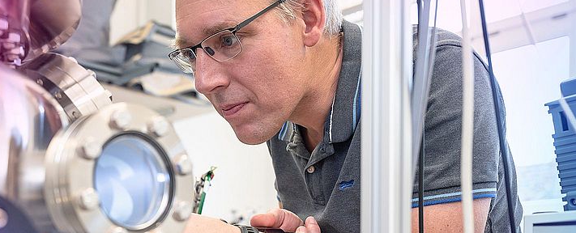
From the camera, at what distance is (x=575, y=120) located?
1090 mm

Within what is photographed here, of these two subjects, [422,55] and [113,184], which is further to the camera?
[422,55]

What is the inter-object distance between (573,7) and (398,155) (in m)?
2.74

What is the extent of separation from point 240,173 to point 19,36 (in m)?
4.46

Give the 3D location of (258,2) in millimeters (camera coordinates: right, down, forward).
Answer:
(-51, -189, 1173)

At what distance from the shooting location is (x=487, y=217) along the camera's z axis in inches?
41.7

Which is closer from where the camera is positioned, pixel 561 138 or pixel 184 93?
pixel 561 138

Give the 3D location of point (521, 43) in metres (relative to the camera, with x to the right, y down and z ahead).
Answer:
(0.92, -0.29, 2.93)

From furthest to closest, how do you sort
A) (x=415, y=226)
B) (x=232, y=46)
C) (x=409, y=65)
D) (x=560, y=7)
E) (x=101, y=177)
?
1. (x=560, y=7)
2. (x=232, y=46)
3. (x=415, y=226)
4. (x=409, y=65)
5. (x=101, y=177)

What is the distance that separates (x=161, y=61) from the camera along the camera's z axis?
2.90 meters

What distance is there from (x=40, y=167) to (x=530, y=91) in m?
2.79

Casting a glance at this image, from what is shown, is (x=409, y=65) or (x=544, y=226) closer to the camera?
(x=409, y=65)

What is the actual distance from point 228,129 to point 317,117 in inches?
149

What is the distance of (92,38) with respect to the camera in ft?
7.82

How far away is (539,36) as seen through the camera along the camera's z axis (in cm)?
308

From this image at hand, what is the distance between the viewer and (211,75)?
118 cm

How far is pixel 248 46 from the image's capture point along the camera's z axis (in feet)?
3.83

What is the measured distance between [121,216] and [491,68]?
2.26ft

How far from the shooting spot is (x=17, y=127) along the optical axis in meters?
0.42

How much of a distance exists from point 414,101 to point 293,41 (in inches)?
27.5

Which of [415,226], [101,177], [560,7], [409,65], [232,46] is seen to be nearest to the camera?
[101,177]

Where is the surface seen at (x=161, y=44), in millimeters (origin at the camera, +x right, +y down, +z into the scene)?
(-528, -300, 2886)

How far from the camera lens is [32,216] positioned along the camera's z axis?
407 mm
